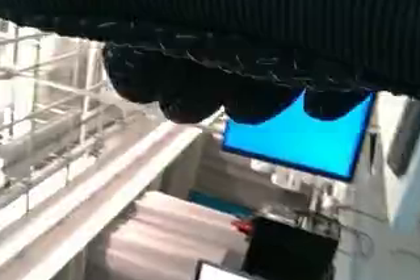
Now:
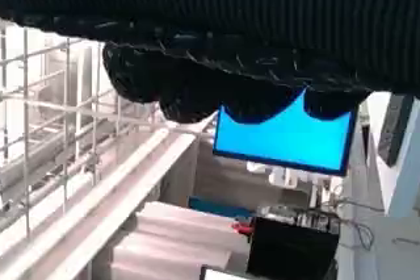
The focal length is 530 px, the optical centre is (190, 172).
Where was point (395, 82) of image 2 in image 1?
on the gripper
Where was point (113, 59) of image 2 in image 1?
on the gripper
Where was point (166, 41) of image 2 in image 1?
on the gripper
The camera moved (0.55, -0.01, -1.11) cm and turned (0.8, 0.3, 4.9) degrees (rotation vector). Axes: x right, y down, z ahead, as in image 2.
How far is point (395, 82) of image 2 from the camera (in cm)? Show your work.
Match in image 1: it moves with the camera, so can't triangulate
Depth by eye ≈ 6.5 cm
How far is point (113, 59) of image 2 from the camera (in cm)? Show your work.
Match in image 1: it moves with the camera, so can't triangulate
Depth by eye ≈ 10.8 cm
